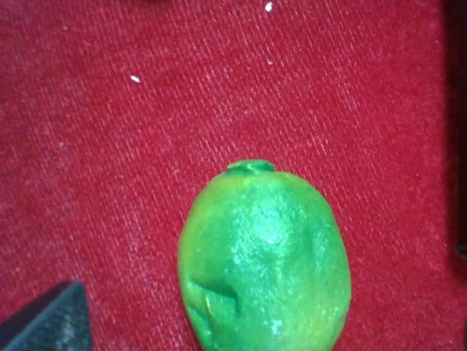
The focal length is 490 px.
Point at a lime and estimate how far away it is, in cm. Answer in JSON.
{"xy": [264, 278], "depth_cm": 15.5}
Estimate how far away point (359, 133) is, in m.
0.23
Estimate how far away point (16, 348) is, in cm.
9.1
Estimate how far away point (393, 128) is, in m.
0.23
